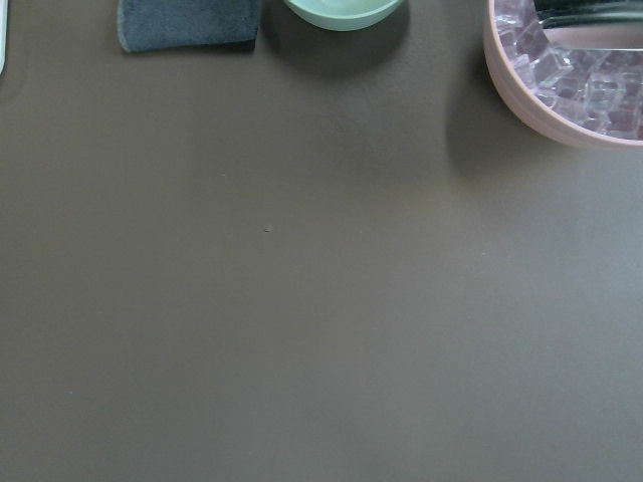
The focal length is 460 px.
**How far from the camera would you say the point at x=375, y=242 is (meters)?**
0.400

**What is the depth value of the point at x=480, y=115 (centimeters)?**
40.7

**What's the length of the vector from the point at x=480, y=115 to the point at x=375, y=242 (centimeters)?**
14.5

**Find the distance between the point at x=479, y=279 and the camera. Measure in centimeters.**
39.4

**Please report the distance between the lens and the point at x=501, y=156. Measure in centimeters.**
40.3

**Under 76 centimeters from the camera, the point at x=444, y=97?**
yes

